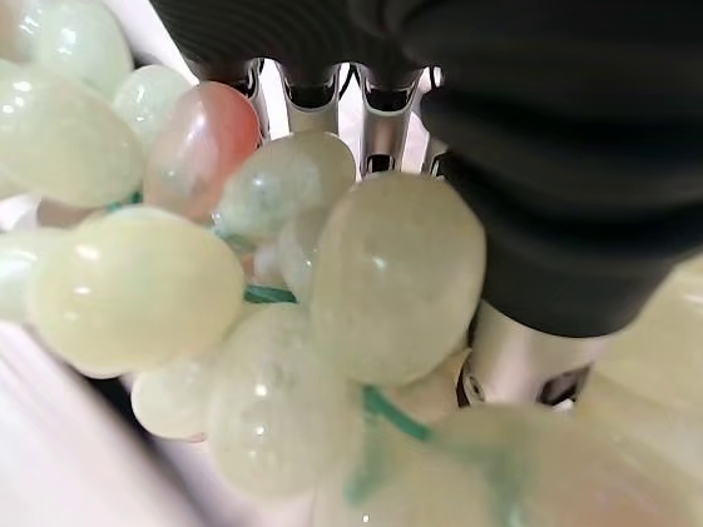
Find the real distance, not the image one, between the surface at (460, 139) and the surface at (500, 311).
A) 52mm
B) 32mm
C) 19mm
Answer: B)
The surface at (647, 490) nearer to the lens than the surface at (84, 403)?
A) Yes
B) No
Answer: A)
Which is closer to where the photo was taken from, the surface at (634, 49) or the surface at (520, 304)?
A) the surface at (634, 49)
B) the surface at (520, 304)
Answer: A)
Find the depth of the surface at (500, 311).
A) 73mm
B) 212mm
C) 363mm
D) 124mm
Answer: A)
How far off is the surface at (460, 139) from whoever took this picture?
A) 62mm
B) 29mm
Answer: A)
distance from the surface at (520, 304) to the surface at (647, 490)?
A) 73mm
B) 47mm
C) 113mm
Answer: B)
